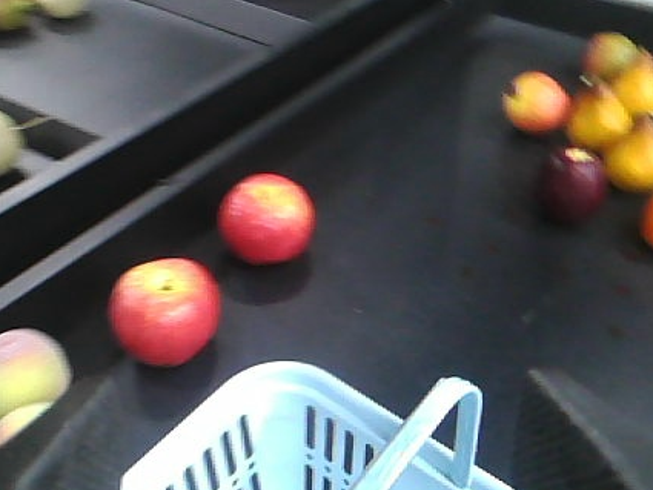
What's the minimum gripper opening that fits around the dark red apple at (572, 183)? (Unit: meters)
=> 0.071
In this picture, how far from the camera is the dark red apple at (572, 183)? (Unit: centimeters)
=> 81.1
